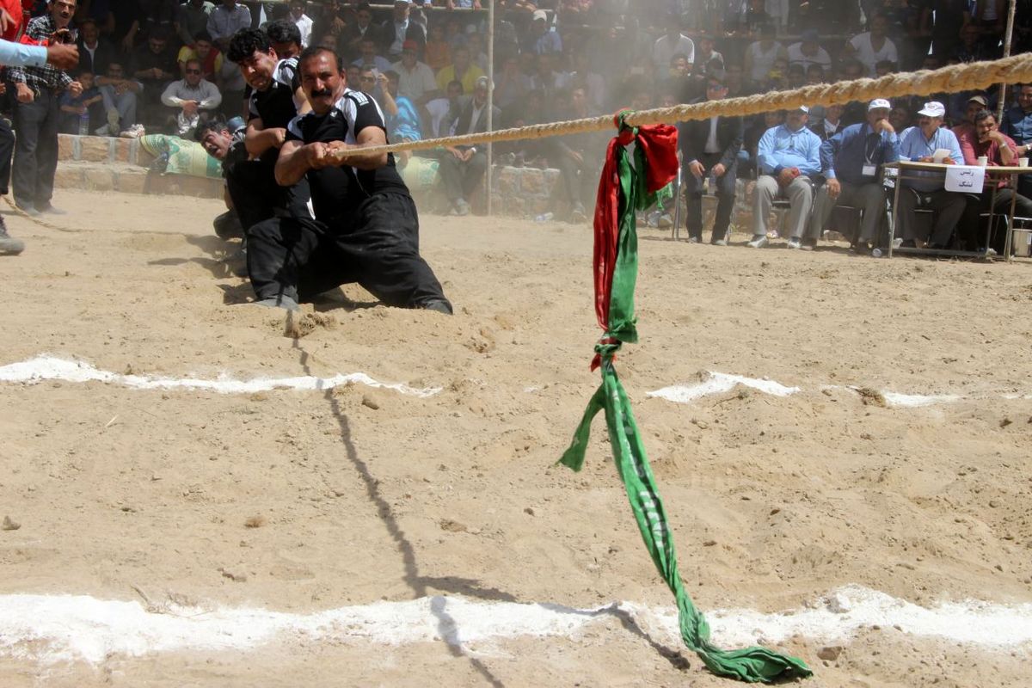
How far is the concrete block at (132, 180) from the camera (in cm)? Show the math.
Endpoints: (112, 180), (147, 180)
Actual size ≈ 36.5 cm
Size in pixels = 147 - 112 = 35 px
Focal length ≈ 1090 px
Depth = focal length · actual size / size in pixels = 1090 · 36.5 / 35 = 1136.7 cm
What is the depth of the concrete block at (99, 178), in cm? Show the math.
Endpoints: (85, 178), (114, 178)
Actual size ≈ 30.3 cm
Size in pixels = 114 - 85 = 29 px
Depth = focal length · actual size / size in pixels = 1090 · 30.3 / 29 = 1138.9 cm
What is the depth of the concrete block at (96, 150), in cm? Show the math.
Endpoints: (74, 144), (109, 144)
Actual size ≈ 37.5 cm
Size in pixels = 109 - 74 = 35 px
Depth = focal length · actual size / size in pixels = 1090 · 37.5 / 35 = 1167.9 cm
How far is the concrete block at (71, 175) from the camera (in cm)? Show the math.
Endpoints: (55, 178), (86, 178)
Actual size ≈ 32.8 cm
Size in pixels = 86 - 55 = 31 px
Depth = focal length · actual size / size in pixels = 1090 · 32.8 / 31 = 1153.3 cm
